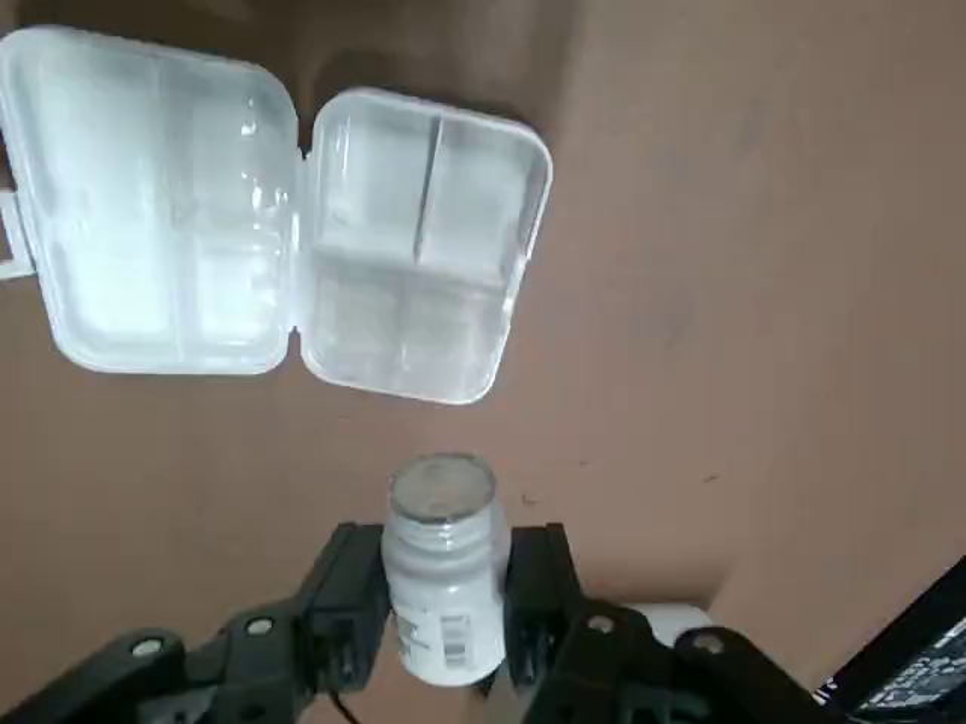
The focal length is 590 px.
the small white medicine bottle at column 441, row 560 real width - 1.0 in
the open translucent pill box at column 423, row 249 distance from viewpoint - 8.0 in
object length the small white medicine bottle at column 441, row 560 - 2.1 in
